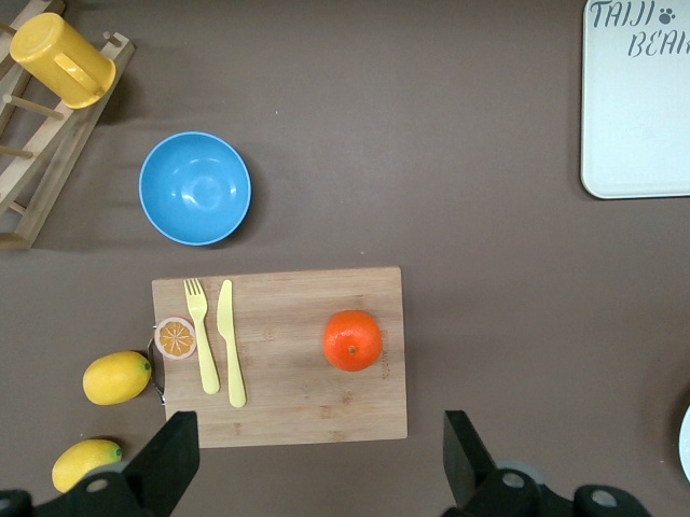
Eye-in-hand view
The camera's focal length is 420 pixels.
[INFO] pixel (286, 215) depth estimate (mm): 552
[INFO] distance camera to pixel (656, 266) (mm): 557
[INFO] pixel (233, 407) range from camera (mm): 565
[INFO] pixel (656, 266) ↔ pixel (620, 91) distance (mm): 237
